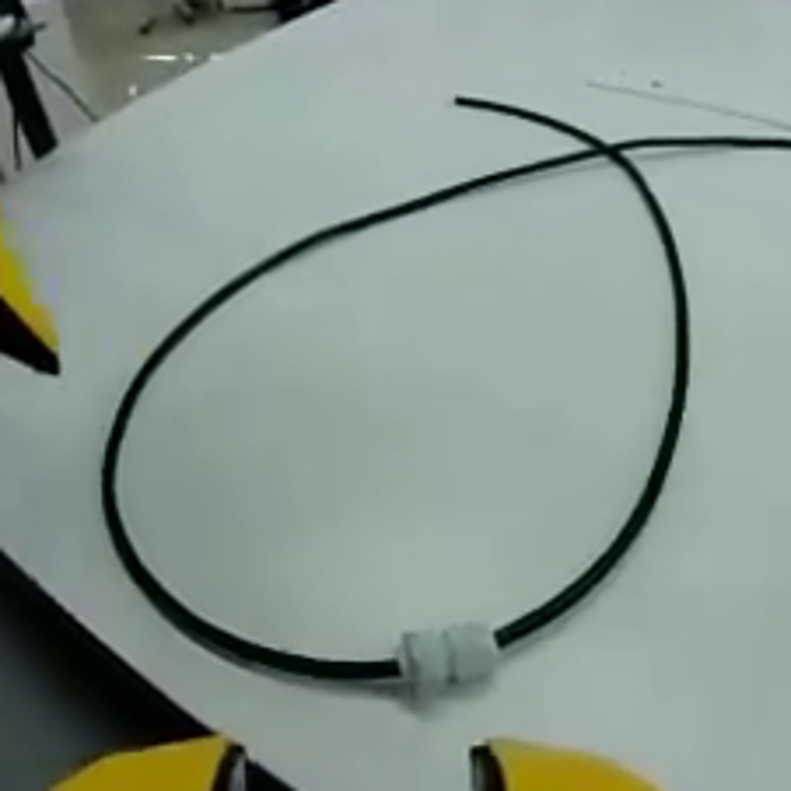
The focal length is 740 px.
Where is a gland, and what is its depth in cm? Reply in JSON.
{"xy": [442, 656], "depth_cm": 23.1}
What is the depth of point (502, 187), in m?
0.461
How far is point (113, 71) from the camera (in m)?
3.811
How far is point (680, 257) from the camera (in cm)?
38.1
